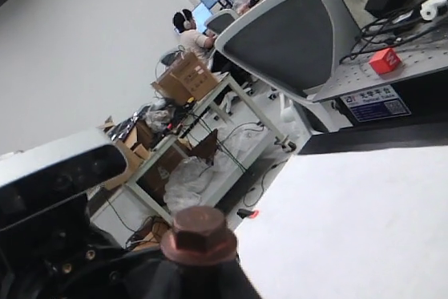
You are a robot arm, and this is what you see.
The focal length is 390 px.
Estimate depth: the copper bolt @ 199,240. Give it in inches. -> Along the camera's viewing axis, the copper bolt @ 199,240 is 4 inches out.
